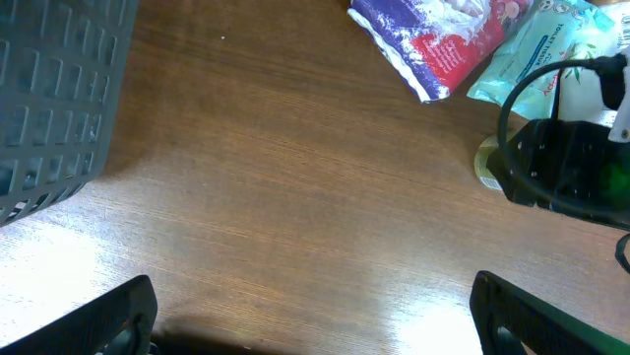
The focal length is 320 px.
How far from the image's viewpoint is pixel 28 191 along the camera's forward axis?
234mm

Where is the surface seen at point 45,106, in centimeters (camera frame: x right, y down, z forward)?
(-19.6, -5.2, 22.9)

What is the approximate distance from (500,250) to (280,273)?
0.857ft

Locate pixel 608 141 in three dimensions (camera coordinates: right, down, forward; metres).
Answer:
(0.201, -0.025, 0.217)

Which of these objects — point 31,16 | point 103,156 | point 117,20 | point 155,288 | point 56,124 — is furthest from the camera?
point 155,288

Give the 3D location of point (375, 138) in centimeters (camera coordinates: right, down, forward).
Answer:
(6.6, -4.4, 35.6)

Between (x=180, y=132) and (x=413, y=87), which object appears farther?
(x=180, y=132)

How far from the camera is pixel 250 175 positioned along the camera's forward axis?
0.36 metres

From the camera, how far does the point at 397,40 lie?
0.974ft

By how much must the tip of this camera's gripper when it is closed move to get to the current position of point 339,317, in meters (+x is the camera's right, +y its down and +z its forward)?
(0.029, 0.130, 0.282)

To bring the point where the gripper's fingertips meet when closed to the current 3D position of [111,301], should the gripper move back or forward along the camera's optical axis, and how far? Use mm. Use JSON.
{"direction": "back", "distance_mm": 19}

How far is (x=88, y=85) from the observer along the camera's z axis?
275mm

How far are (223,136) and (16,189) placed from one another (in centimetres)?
17.7

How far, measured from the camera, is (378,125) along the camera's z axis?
13.95 inches

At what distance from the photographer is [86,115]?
285 millimetres

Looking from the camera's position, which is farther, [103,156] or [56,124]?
[103,156]

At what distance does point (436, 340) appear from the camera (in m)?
0.39

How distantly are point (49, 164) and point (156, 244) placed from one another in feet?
0.46

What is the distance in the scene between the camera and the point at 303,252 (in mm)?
368

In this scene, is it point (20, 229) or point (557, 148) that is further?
point (20, 229)

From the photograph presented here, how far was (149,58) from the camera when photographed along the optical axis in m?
0.34

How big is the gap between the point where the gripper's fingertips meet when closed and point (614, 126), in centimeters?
24.6

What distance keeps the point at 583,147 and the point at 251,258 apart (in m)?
0.32

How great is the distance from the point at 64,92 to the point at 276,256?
248 millimetres

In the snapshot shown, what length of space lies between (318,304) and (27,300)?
333 millimetres

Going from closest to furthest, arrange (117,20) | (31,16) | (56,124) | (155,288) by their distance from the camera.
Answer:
1. (31,16)
2. (56,124)
3. (117,20)
4. (155,288)

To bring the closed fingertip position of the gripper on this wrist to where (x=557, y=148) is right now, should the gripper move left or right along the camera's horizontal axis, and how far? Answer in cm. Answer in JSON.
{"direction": "right", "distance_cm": 17.3}
